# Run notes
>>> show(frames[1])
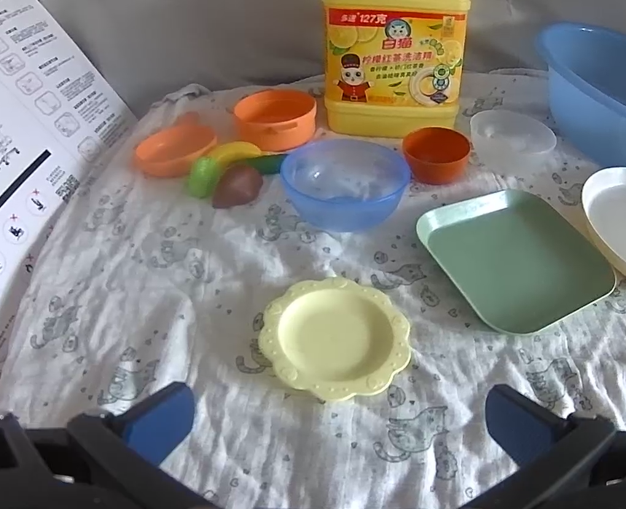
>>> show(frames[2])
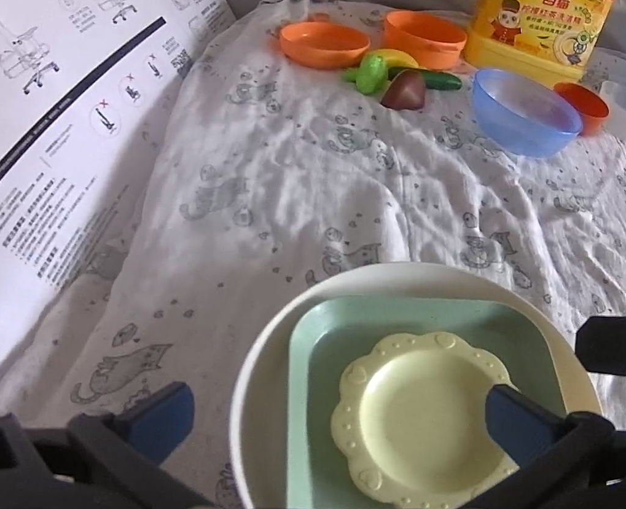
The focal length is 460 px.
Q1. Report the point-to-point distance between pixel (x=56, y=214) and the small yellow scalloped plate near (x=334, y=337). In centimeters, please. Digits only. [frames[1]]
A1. 36.8

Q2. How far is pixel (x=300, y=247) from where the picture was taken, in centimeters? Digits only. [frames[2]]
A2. 28.1

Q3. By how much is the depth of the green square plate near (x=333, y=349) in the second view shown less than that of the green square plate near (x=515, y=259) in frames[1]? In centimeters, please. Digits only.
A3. 11.8

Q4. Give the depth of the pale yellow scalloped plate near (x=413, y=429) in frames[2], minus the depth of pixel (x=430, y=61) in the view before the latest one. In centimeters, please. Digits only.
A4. -22.6

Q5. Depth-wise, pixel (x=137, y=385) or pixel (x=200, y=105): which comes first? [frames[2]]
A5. pixel (x=137, y=385)

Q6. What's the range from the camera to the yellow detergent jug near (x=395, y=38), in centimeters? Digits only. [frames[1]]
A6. 41.7

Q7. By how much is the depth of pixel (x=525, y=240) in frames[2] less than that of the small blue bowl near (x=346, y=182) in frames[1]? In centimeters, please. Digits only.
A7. 12.2

